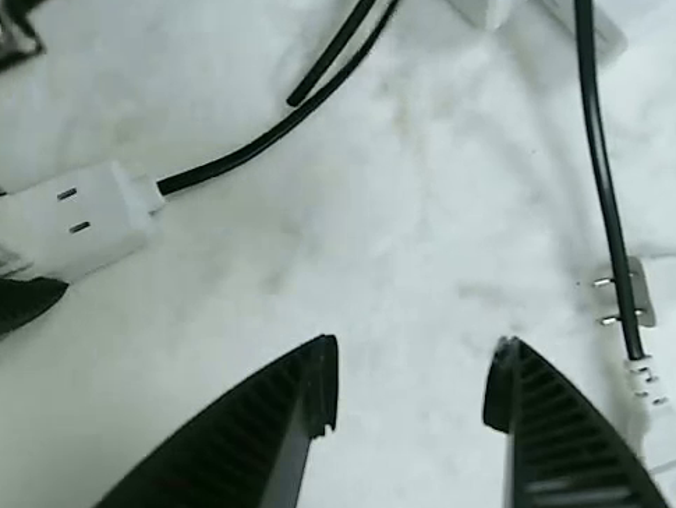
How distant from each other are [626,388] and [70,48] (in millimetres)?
222

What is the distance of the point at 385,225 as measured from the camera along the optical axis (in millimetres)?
213

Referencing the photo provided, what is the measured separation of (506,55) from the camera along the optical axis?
213 millimetres

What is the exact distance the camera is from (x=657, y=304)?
0.631 ft

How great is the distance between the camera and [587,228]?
0.677ft

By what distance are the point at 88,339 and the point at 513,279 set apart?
5.73 inches

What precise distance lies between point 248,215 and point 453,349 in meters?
0.083

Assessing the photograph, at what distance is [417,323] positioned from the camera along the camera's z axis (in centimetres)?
21.0

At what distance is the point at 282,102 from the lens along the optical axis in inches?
8.64

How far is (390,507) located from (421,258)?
83 mm

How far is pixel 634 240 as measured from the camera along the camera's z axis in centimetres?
20.5

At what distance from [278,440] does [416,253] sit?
12.0 cm

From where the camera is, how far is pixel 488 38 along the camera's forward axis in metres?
0.214

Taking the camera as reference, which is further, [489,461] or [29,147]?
[29,147]

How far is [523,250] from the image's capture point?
0.683ft

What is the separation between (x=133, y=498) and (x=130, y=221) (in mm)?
139

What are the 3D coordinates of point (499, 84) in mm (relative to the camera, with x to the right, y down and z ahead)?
(54, -57, 212)

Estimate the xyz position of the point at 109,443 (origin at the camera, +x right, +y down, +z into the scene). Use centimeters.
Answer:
(-7.7, 6.4, 21.7)

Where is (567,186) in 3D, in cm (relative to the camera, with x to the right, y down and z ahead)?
(7.6, -2.2, 20.8)
